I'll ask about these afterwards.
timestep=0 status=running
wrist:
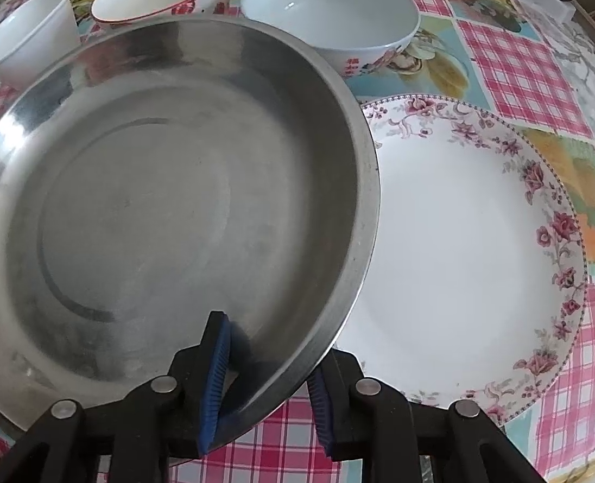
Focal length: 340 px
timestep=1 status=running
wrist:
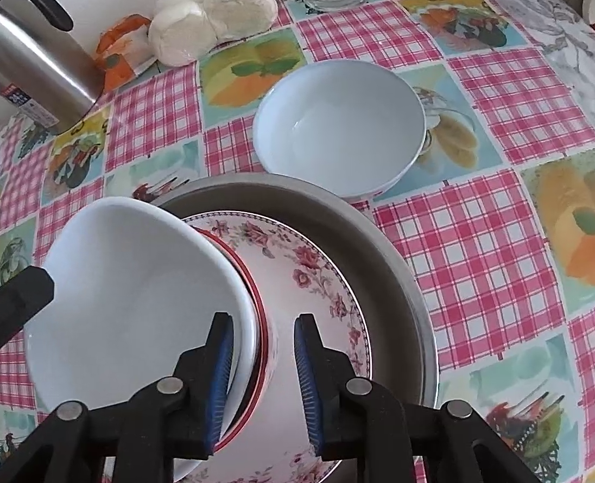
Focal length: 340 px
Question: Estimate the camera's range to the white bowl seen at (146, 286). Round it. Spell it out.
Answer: Fourteen centimetres

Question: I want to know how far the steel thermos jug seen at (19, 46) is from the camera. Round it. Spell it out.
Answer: Twenty-four centimetres

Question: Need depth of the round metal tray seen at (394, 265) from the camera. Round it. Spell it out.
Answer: Sixteen centimetres

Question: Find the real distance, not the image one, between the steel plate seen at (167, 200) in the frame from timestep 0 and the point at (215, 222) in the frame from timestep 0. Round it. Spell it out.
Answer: Three centimetres

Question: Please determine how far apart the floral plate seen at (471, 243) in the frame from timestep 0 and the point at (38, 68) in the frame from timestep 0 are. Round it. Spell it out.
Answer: Thirty-six centimetres

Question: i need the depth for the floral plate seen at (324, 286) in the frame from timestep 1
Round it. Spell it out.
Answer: Eighteen centimetres

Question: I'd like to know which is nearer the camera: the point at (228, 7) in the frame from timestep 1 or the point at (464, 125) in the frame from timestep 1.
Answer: The point at (464, 125) in the frame from timestep 1

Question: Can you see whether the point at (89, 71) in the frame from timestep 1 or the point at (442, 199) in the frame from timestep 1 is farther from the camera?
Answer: The point at (89, 71) in the frame from timestep 1

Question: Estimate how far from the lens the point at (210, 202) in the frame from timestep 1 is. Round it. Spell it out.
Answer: Twenty centimetres

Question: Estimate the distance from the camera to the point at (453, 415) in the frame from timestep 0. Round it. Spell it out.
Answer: Seven centimetres

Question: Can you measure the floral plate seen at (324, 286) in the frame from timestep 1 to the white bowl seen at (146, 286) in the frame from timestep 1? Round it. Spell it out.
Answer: Nine centimetres

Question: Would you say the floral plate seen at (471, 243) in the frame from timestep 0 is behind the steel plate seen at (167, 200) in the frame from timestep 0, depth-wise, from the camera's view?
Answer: Yes

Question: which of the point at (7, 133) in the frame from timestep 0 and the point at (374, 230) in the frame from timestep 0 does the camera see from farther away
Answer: The point at (7, 133) in the frame from timestep 0

